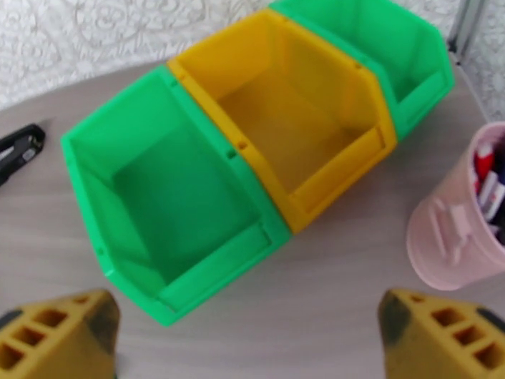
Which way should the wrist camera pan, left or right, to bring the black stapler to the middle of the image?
left

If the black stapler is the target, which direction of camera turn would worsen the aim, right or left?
right

